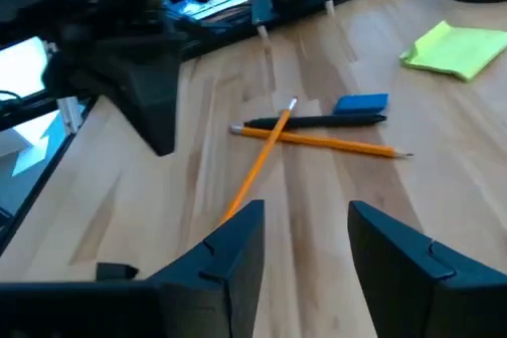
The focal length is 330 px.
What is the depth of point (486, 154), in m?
0.233
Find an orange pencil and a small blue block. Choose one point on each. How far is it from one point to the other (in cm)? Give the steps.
Orange pencil: at (272, 133), depth: about 32.0 cm
Small blue block: at (355, 105), depth: about 30.8 cm
Offset across the image: about 8.3 cm
Depth offset = 32.0 - 30.8 = 1.2 cm
Distance = sqrt(offset across the image^2 + depth offset^2) = sqrt(8.3^2 + 1.2^2) = 8.4 cm
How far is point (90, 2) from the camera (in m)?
0.180
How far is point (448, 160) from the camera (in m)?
0.240
